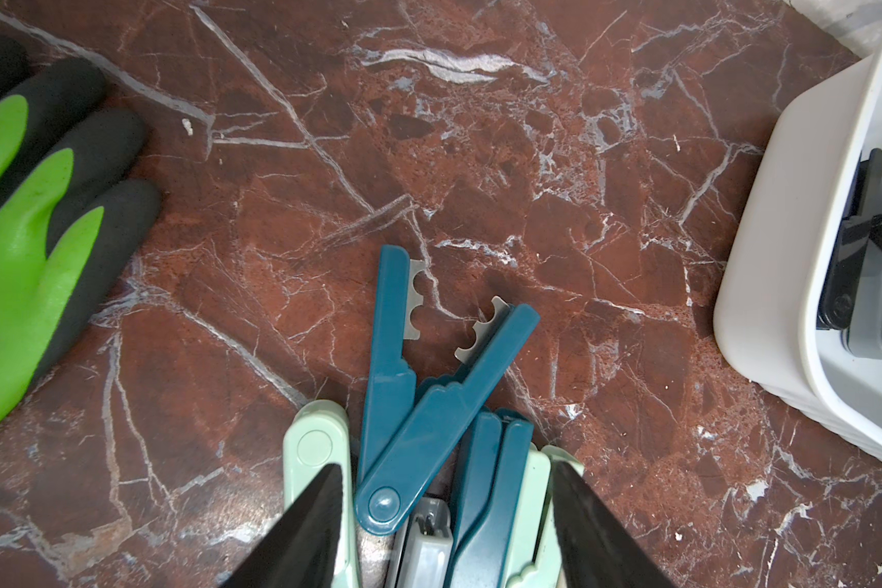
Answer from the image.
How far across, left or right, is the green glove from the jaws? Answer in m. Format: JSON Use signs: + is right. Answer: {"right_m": -0.180}
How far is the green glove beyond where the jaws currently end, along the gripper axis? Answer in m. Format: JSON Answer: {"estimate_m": 0.090}
